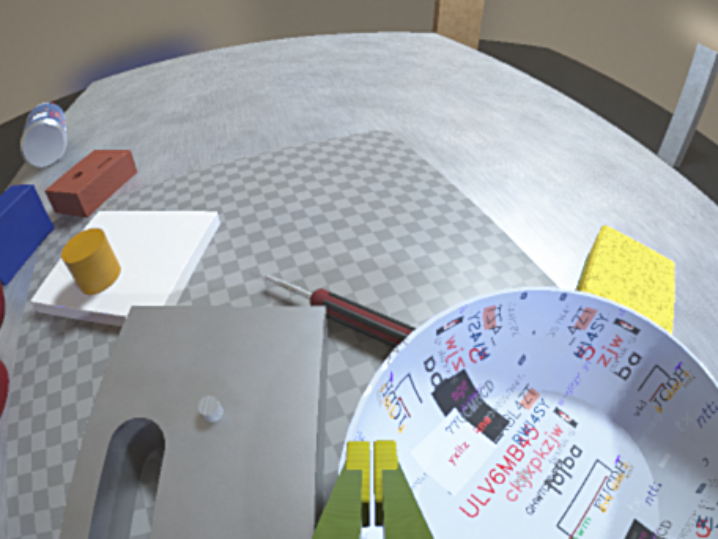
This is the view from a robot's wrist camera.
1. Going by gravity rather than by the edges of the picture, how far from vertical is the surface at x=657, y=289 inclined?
90 degrees
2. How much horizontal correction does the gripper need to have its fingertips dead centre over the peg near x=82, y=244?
22 cm
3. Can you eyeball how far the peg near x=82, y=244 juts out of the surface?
3 cm
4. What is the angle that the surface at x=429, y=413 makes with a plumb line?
50 degrees
